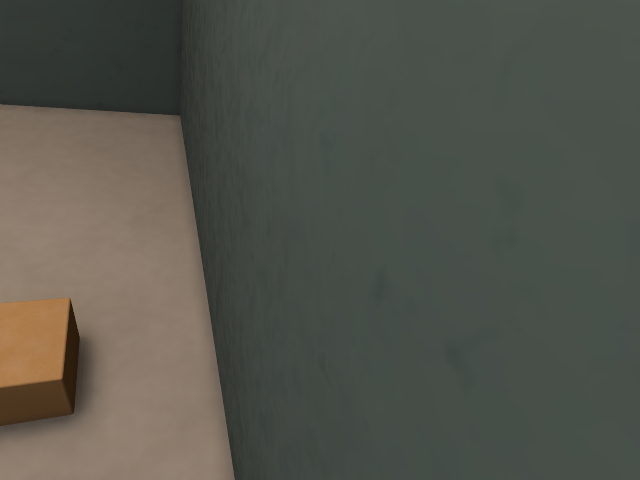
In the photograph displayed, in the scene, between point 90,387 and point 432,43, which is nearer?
point 432,43

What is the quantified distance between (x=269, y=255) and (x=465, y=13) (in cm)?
47.5

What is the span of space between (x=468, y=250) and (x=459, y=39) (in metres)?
0.12

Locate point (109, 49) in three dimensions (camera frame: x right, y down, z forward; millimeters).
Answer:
(-853, -772, 1784)

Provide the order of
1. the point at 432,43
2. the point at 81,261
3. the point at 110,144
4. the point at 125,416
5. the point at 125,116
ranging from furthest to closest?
the point at 125,116 > the point at 110,144 > the point at 81,261 > the point at 125,416 > the point at 432,43

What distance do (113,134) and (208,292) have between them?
944 millimetres

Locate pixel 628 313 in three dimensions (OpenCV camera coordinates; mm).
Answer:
(121, 29, 173)

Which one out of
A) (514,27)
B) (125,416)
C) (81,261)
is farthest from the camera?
(81,261)

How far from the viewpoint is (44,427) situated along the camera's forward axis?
102.6 centimetres

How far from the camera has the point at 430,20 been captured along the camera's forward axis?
0.925 feet

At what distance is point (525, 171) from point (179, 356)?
118.3 centimetres

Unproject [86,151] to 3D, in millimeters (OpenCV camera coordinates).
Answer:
(-922, -350, 1740)

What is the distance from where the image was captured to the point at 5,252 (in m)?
1.33

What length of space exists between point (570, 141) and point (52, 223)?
62.98 inches

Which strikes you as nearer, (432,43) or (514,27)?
(514,27)

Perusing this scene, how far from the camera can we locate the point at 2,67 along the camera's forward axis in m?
1.72

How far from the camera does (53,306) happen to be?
41.33 inches

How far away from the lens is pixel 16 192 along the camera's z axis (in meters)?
1.50

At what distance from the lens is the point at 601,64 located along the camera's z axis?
0.588ft

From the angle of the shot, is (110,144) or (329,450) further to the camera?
(110,144)

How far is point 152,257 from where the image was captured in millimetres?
1450

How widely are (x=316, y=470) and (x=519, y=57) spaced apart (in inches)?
18.78

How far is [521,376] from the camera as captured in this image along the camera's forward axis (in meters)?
0.22
